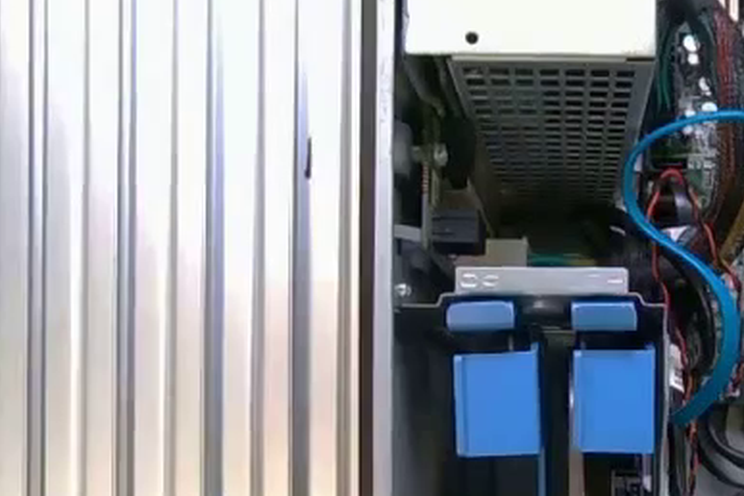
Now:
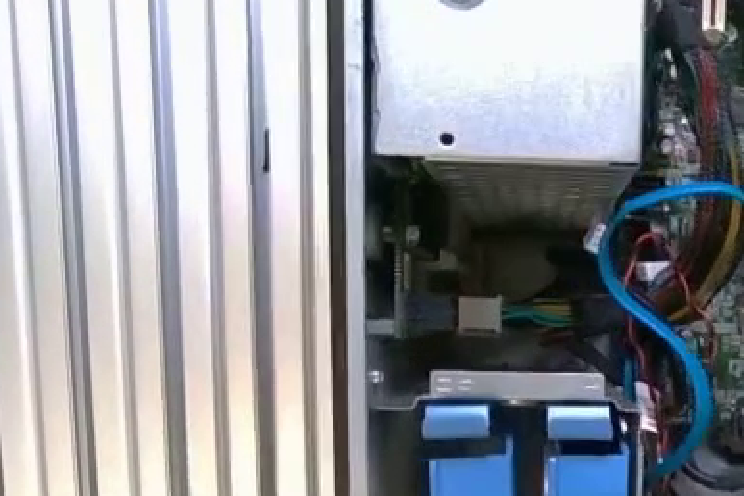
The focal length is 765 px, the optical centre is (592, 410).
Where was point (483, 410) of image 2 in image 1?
[508, 305]
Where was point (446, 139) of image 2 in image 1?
[471, 38]
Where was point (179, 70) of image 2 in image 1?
[231, 84]
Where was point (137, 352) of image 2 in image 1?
[179, 345]
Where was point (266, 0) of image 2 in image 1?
[312, 21]
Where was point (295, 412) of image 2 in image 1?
[328, 402]
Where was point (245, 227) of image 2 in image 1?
[286, 225]
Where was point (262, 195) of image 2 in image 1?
[303, 194]
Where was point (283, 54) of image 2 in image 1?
[326, 67]
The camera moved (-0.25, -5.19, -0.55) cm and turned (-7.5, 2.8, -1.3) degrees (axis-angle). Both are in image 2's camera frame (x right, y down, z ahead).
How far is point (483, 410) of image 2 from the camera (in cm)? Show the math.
In image 1: (508, 305)
Lens distortion: small
With the camera's turn undone = (508, 305) rotated by (7.5, -2.8, 1.3) degrees = (471, 197)
Parallax in y = 197 − 410 = -213 px
Pixels from centre = 197 − 410 = -213 px
Depth = (focal length × move down − pixels from centre × move ahead) ÷ parallax = (765 × (-5.19) − (-213) × (-0.55)) ÷ (-213) = (-3970.35 − 117.15) ÷ (-213) = -4087.5 ÷ (-213) = 19.2 cm
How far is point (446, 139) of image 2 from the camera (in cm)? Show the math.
In image 1: (471, 38)
Lens distortion: small
With the camera's turn undone = (471, 38) rotated by (7.5, -2.8, 1.3) degrees = (432, -103)
Parallax in y = -103 − 139 = -242 px
Pixels from centre = -103 − 410 = -513 px
Depth = (focal length × move down − pixels from centre × move ahead) ÷ parallax = (765 × (-5.19) − (-513) × (-0.55)) ÷ (-242) = (-3970.35 − 282.15) ÷ (-242) = -4252.5 ÷ (-242) = 17.6 cm
